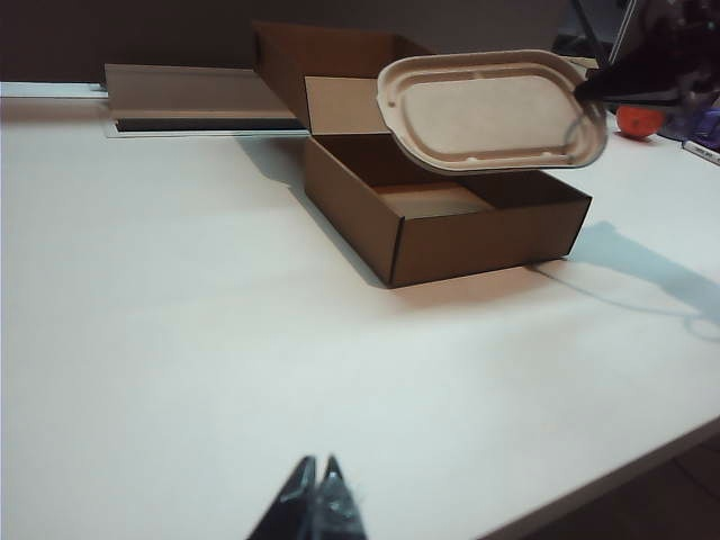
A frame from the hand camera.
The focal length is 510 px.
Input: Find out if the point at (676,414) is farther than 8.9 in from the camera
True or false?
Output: true
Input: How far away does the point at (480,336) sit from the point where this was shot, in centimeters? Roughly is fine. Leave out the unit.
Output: 38
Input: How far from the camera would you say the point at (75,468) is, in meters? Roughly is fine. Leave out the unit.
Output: 0.25
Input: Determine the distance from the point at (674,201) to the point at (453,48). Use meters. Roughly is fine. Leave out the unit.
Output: 0.45
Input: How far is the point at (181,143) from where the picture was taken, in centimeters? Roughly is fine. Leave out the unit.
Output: 62
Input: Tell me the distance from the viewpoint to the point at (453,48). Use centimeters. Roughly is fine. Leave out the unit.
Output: 89
